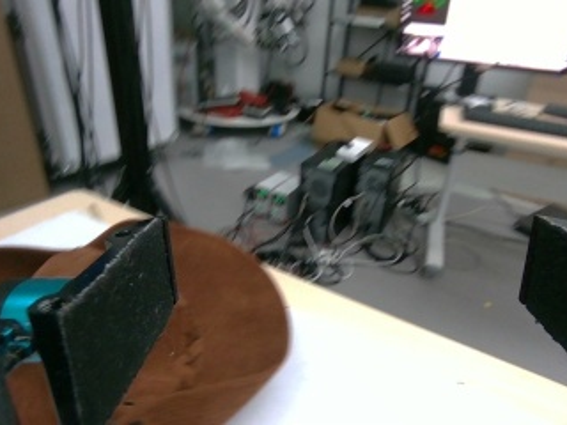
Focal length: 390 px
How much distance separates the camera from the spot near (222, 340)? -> about 0.4 m
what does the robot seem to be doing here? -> it seems to be handling or reaching around a brown, rounded item on a table.
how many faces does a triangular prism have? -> five faces
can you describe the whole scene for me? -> two black gripper pads frame the view, with a brown rounded item and something teal on a light tabletop at the left. behind the table is a cluttered room with dark boxy equipment and tangled cables on a grey floor. further back there's an open cardboard box, some shelving and a desk with a bright screen.
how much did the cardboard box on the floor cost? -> can't tell from the photo
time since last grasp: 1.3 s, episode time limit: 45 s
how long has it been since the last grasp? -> 1.3 s
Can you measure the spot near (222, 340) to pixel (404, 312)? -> about 1.2 m
